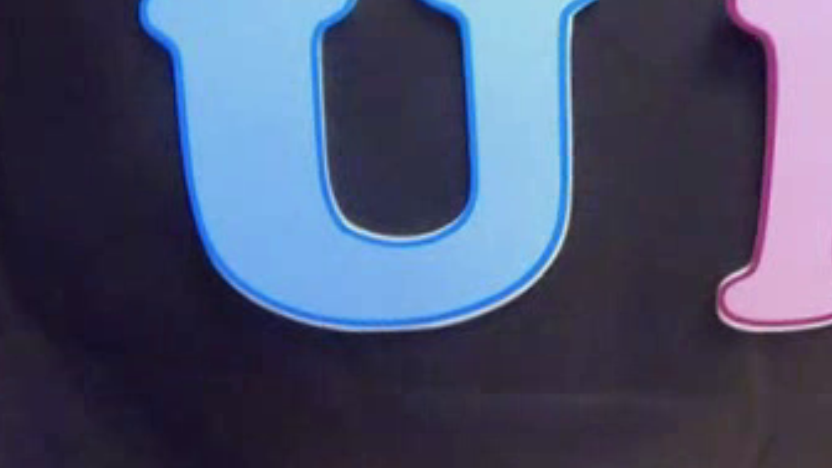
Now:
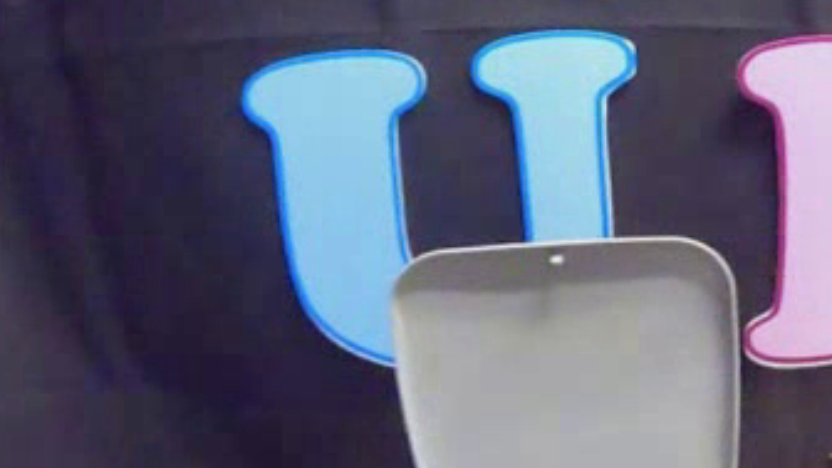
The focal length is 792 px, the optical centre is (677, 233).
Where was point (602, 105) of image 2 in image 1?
[568, 24]
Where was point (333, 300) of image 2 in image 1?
[239, 242]
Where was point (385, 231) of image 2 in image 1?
[303, 163]
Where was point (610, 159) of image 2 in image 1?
[573, 87]
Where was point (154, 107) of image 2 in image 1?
[45, 24]
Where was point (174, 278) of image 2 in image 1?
[65, 221]
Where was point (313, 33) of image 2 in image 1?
out of view
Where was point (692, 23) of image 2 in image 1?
out of view
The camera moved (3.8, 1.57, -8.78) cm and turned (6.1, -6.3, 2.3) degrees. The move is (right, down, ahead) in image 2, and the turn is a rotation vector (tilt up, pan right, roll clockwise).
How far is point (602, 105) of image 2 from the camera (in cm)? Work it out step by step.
Match in image 1: (568, 24)
Lens distortion: too large to triangulate
Estimated depth: about 63.1 cm
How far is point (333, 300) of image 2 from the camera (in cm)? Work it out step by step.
Match in image 1: (239, 242)
Lens distortion: too large to triangulate
Estimated depth: about 64.1 cm
